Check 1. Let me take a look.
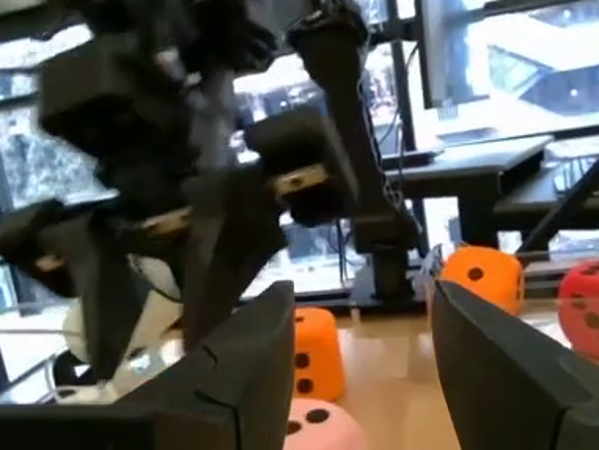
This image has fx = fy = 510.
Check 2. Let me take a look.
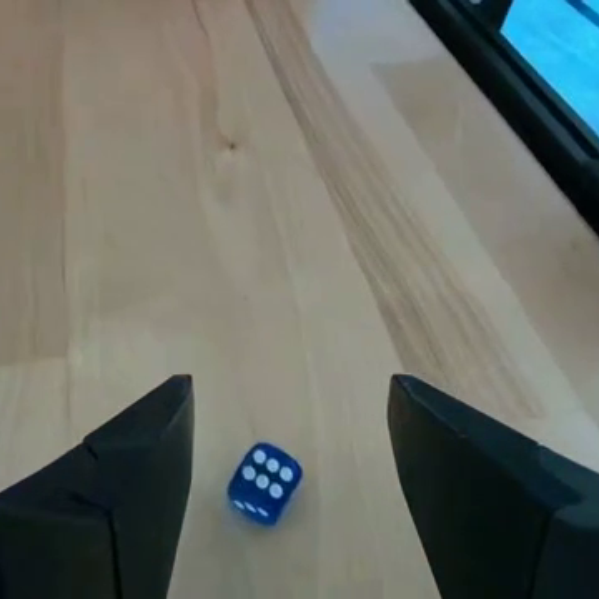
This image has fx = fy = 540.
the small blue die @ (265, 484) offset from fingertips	left: 3 mm, down: 27 mm and forward: 7 mm
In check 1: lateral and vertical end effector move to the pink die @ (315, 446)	left: 8 mm and down: 186 mm
